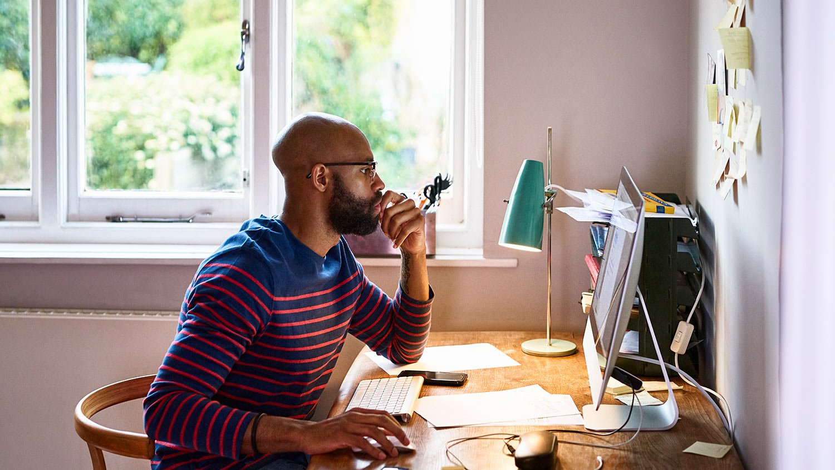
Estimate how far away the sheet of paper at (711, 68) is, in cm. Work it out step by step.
Edge pixels: (709, 53), (709, 84)
True size ≈ 7.1 cm
Size in the image = 84 - 53 = 31 px
Focal length ≈ 680 px
Distance from the camera = focal length × true size / size in the image = 680 × 7.1 / 31 = 155.7 cm
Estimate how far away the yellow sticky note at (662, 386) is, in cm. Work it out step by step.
Edge pixels: (642, 386), (683, 386)
True size ≈ 8.7 cm
Size in the image = 683 - 642 = 41 px
Distance from the camera = focal length × true size / size in the image = 680 × 8.7 / 41 = 144.3 cm
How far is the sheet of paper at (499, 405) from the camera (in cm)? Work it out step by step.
Edge pixels: (415, 409), (576, 406)
True size ≈ 31.9 cm
Size in the image = √((576 - 415)² + (409 - 406)²) = 161 px
Distance from the camera = focal length × true size / size in the image = 680 × 31.9 / 161 = 134.7 cm
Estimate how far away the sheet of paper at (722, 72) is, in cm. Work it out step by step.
Edge pixels: (722, 49), (723, 94)
True size ≈ 9.4 cm
Size in the image = √((723 - 722)² + (94 - 49)²) = 45 px
Distance from the camera = focal length × true size / size in the image = 680 × 9.4 / 45 = 142.0 cm
